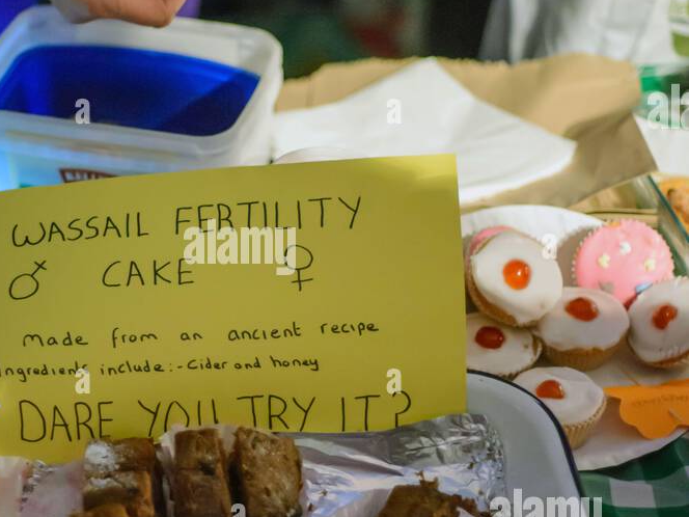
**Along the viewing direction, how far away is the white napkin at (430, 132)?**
Looks like 1.199 m.

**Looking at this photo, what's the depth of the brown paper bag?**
About 1.230 m from the camera.

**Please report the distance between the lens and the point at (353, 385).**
Its depth is about 0.909 m.

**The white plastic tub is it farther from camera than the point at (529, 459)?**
yes

